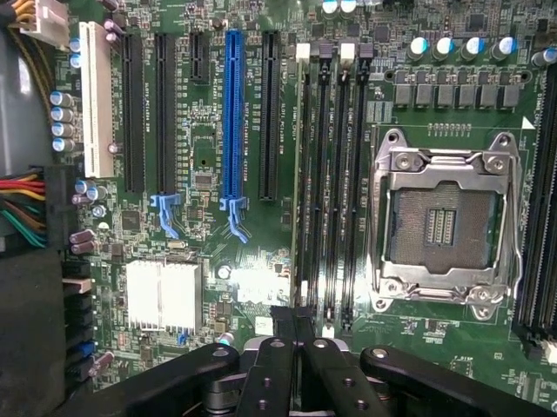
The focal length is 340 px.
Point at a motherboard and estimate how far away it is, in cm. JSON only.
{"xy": [343, 158], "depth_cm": 19.1}
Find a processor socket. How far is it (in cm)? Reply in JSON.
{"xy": [444, 242], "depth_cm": 18.8}
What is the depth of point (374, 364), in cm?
9.6
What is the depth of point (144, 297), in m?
0.208
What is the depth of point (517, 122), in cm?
17.7
